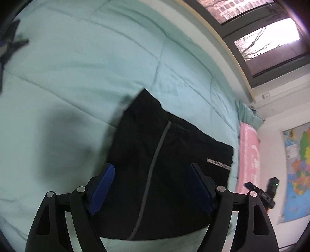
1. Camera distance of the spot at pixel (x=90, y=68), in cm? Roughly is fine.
Around 25 centimeters.
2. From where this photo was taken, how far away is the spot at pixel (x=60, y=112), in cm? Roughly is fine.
Estimated at 19 centimeters.
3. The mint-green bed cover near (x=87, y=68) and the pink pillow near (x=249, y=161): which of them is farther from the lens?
That would be the pink pillow.
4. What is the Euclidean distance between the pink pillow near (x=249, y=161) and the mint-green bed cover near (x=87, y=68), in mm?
About 1081 millimeters, straight-line.
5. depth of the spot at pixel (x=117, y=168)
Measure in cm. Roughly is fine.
Looks like 23 centimeters.
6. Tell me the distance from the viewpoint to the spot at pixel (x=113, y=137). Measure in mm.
It's roughly 240 millimeters from the lens.
